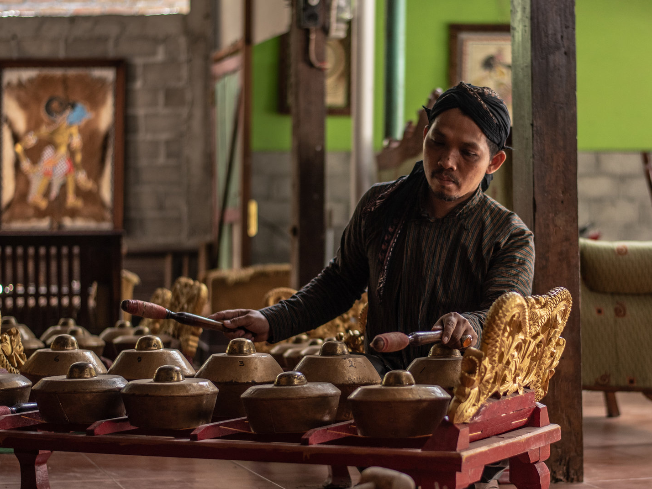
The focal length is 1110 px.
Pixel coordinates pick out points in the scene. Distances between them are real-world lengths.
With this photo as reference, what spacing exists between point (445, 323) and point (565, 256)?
1.26 m

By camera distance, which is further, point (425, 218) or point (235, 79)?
point (235, 79)

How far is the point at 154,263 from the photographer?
994 cm

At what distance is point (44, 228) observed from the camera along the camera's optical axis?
9.77m

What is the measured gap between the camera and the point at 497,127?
3.00m

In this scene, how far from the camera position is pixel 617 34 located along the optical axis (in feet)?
31.2

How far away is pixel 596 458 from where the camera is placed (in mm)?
4191

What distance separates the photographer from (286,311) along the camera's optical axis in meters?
3.17

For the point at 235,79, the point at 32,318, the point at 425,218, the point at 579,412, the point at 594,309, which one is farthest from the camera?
the point at 235,79

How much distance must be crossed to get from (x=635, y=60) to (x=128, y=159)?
453 cm

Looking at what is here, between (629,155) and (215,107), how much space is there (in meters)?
3.61

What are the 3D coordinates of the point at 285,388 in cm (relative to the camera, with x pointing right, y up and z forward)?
(-9, -32, 249)

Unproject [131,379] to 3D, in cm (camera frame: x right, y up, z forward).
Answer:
(-51, -36, 299)

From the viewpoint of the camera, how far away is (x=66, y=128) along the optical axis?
981 centimetres

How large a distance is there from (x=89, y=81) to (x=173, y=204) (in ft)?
4.18

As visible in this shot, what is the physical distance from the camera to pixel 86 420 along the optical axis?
107 inches

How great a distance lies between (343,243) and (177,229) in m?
6.74

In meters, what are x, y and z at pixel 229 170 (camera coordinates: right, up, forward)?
(-0.77, 0.59, 9.02)

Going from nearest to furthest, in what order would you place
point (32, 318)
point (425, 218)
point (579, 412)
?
1. point (425, 218)
2. point (579, 412)
3. point (32, 318)

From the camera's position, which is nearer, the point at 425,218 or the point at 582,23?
the point at 425,218

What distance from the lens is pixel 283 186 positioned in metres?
9.03

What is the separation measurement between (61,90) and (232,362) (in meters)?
7.46

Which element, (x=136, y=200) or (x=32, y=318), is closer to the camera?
(x=32, y=318)
